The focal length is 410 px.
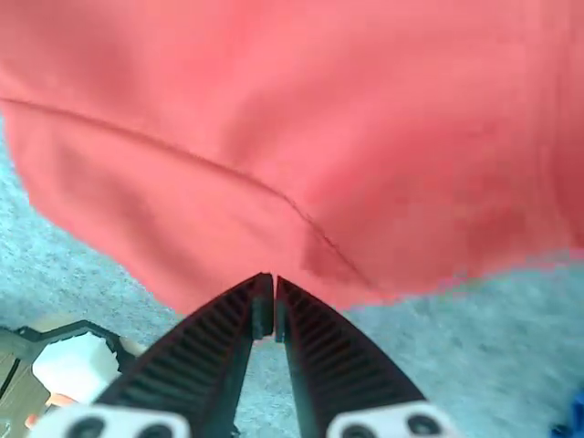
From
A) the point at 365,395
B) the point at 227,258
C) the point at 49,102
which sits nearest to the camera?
the point at 365,395

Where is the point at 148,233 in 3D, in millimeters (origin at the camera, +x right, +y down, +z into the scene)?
(-60, 5, 162)

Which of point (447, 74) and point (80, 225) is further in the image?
point (80, 225)

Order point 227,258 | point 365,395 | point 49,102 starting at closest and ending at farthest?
point 365,395 → point 49,102 → point 227,258

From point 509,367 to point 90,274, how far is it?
0.185 meters

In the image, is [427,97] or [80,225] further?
[80,225]

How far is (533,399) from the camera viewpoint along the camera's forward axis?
17.6 centimetres

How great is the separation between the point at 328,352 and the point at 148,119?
89 millimetres

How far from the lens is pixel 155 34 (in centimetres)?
10.8

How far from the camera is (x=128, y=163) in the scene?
0.142 meters

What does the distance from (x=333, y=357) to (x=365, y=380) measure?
1.0 centimetres

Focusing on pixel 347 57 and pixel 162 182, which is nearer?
pixel 347 57

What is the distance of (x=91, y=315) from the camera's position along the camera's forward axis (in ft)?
0.704

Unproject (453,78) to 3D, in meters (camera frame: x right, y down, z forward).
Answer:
(0.036, -0.033, 0.097)

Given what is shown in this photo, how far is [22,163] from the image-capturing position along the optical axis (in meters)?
0.151

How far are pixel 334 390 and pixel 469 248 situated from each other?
0.070 meters

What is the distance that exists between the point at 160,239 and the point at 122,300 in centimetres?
5.7

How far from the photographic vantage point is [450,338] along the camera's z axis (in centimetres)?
16.0

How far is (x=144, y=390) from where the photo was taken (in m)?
0.083

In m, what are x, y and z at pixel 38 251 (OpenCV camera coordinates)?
(-0.120, 0.015, 0.189)

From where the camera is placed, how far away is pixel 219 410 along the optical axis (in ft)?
0.278

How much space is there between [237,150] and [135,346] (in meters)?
0.157

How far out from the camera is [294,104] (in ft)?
0.367
